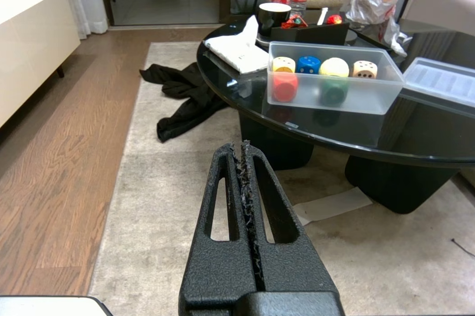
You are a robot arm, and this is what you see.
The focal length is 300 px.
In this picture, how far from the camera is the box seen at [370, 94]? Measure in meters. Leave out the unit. 0.565
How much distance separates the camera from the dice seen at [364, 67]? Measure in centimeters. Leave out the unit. 64.6
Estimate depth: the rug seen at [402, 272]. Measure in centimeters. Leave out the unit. 77.8
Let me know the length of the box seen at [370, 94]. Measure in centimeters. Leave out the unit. 24.7
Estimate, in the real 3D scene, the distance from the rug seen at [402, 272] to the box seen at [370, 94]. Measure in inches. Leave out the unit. 20.2
